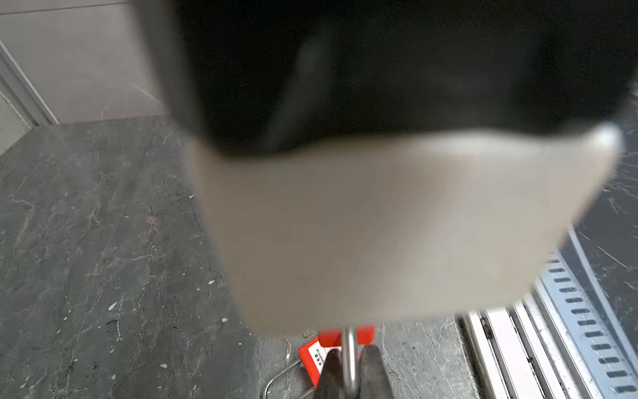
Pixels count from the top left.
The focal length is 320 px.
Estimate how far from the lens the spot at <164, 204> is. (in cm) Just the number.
49.1

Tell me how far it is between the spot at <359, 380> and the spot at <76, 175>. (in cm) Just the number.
63.1

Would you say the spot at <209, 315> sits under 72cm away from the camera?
yes

